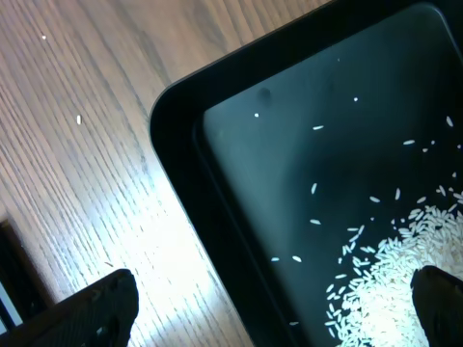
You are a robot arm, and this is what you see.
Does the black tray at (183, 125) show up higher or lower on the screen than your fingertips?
higher

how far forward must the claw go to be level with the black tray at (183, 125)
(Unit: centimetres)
11.2 centimetres

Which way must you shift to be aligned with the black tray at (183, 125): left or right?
left

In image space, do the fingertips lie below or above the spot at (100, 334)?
above

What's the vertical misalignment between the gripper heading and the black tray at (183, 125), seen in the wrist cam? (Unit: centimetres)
up: 1.5 centimetres

